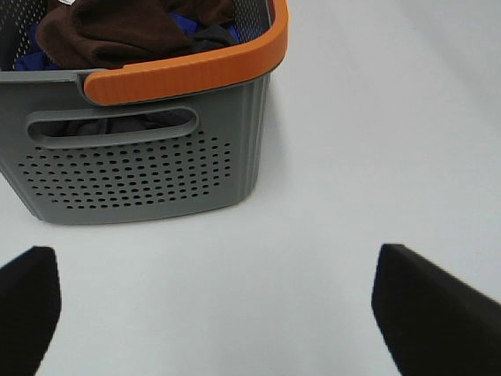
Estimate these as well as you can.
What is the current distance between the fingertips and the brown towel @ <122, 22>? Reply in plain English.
13.8 inches in a straight line.

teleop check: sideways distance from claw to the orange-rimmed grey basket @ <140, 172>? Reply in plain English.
Should be 2.4 inches to the left.

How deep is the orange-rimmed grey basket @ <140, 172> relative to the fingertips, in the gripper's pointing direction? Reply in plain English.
Approx. 9.2 inches.

